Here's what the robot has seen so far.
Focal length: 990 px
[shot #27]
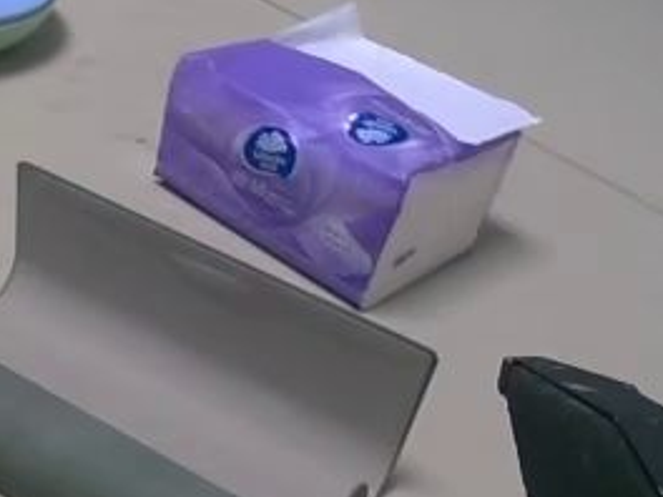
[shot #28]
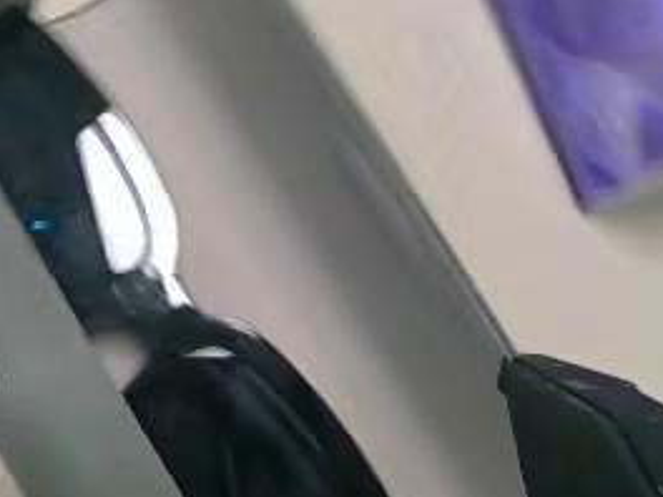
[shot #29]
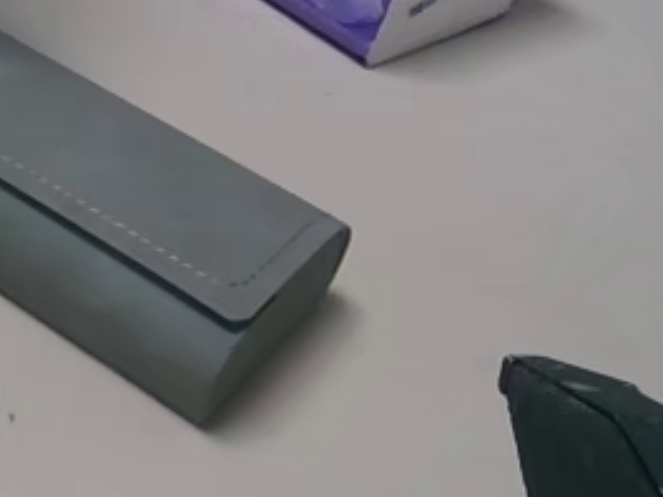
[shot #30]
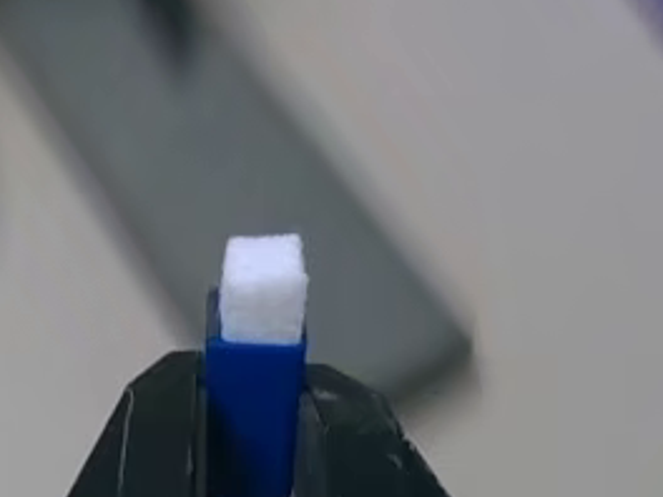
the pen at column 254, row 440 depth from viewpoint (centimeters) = 11.6
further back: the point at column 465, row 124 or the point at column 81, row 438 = point at column 465, row 124
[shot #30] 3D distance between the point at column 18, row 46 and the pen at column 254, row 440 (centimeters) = 19.0
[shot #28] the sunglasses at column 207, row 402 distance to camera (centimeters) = 18.9
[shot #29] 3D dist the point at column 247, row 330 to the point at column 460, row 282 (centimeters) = 8.9
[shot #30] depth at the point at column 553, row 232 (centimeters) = 27.5
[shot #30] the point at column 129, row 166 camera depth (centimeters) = 24.6
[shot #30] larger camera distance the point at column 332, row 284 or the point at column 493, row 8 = point at column 493, row 8
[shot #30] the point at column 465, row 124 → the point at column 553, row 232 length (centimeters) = 3.8
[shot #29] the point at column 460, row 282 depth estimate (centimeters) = 26.8
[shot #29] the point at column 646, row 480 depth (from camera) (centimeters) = 9.9
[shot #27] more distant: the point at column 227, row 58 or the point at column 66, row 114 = point at column 66, row 114
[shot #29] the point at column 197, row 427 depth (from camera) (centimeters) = 20.2
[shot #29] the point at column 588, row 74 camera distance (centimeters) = 39.1
